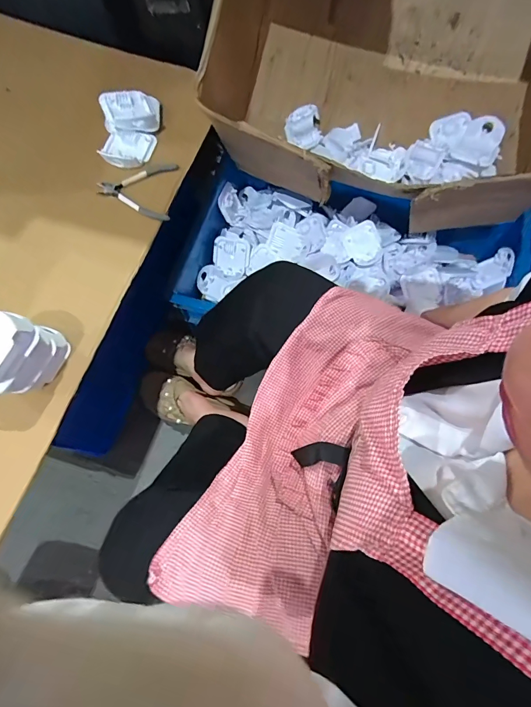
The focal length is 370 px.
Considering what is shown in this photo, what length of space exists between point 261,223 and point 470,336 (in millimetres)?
726

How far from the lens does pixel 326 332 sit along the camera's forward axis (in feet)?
1.72

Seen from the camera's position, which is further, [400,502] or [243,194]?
[243,194]

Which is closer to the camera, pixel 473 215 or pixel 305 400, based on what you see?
pixel 305 400

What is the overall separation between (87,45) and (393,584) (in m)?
1.00

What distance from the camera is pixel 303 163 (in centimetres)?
68.0

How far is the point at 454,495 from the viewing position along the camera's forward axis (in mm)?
200

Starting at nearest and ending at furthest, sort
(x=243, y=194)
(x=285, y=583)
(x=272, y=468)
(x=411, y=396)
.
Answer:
(x=411, y=396) → (x=285, y=583) → (x=272, y=468) → (x=243, y=194)

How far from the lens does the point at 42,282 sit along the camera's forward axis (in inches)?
24.86

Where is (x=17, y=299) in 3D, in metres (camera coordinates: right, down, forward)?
(-0.396, -0.087, 0.628)

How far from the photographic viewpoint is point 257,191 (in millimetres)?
1023

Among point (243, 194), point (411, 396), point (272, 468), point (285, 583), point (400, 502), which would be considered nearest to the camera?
point (400, 502)

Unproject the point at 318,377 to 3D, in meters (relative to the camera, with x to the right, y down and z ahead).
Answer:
(0.079, 0.034, 0.526)

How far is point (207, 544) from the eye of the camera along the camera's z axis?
0.46 metres

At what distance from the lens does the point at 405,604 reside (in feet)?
0.66

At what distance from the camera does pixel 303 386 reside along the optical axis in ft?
1.76

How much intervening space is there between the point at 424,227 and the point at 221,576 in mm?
788

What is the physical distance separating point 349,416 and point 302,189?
23.50 inches

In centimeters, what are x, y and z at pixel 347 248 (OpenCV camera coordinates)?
(20.9, -26.4, 90.8)

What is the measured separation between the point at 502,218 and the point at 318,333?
1.834ft

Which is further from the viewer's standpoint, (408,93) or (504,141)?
(408,93)

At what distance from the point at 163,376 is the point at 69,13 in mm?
800

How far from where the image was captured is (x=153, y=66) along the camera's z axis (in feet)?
2.50
